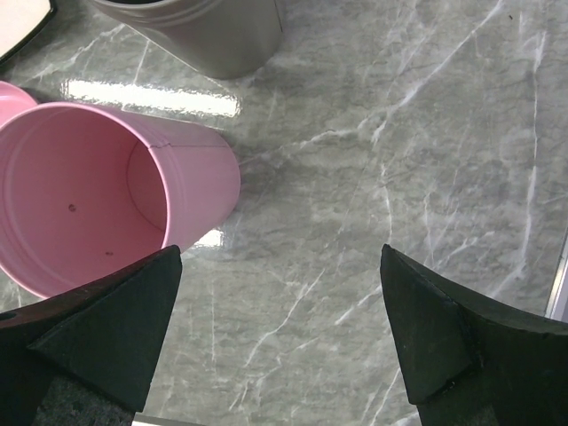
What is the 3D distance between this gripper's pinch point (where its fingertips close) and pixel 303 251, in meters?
0.182

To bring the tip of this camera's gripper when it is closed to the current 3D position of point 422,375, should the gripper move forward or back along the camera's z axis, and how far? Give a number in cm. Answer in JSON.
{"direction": "back", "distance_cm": 4.9}

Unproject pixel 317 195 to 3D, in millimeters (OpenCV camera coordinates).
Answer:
(24, -14, 319)

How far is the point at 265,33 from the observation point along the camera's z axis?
24.9 centimetres

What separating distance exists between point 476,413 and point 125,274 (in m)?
0.101

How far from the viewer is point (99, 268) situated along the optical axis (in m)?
0.229

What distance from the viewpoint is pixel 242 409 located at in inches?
14.37

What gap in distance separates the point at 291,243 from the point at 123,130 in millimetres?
170

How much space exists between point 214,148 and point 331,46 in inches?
5.28

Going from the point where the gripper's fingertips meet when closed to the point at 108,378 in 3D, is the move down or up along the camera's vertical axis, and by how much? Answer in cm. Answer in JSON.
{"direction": "down", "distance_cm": 2.6}

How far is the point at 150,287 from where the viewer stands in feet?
0.387

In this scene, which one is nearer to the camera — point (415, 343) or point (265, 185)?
point (415, 343)

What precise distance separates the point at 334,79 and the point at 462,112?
114mm

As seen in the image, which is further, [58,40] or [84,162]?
[58,40]

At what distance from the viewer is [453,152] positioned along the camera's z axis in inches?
11.95

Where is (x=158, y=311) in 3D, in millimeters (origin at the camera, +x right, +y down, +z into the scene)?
(-48, 36, 125)

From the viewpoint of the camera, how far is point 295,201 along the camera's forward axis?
321mm

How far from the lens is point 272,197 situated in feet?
1.056

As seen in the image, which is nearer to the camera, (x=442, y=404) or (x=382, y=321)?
(x=442, y=404)

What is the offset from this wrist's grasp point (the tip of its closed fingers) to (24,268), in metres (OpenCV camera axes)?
(-0.140, 0.013, 0.039)

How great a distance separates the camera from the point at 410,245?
0.321 meters

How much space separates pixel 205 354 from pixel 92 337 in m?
0.298

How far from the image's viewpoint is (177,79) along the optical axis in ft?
1.012

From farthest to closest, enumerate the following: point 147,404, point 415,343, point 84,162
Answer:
1. point 147,404
2. point 84,162
3. point 415,343

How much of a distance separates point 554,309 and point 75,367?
39.1 cm

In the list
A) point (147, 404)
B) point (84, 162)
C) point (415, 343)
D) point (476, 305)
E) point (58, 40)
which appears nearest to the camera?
point (476, 305)

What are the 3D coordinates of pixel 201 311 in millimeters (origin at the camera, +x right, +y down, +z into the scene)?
(-90, 100, 348)
